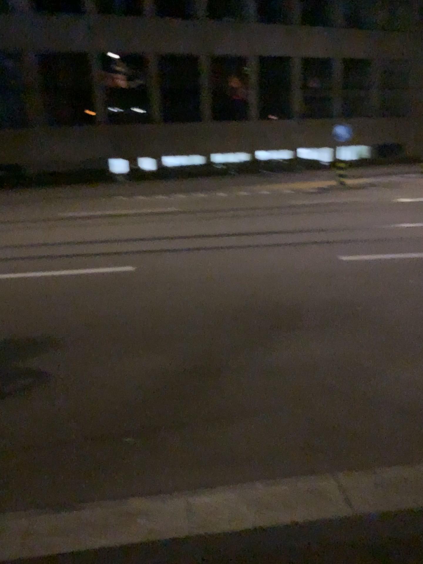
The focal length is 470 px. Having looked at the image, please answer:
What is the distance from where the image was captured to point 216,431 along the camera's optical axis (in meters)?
2.86

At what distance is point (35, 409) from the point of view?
323 centimetres

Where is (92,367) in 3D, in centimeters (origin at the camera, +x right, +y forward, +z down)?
(-94, 376, 73)

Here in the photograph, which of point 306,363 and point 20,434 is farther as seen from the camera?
point 306,363

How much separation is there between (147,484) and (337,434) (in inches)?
44.2

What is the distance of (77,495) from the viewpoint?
2365mm

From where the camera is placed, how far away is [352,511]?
2.07m

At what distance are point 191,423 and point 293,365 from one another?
100 cm

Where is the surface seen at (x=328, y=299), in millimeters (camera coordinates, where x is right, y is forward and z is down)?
(1178, 4738, 239)

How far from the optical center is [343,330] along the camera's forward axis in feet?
13.5

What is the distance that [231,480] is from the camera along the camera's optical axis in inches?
95.7

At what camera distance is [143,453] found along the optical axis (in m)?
2.70

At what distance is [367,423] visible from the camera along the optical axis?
286 centimetres

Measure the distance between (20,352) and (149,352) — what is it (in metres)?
1.17

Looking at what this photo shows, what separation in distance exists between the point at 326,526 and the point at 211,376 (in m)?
1.63

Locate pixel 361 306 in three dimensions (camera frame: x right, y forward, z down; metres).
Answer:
(1.45, 4.56, 0.29)

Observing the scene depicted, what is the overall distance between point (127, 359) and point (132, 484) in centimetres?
151

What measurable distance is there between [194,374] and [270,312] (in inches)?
50.3

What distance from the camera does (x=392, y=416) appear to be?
115 inches
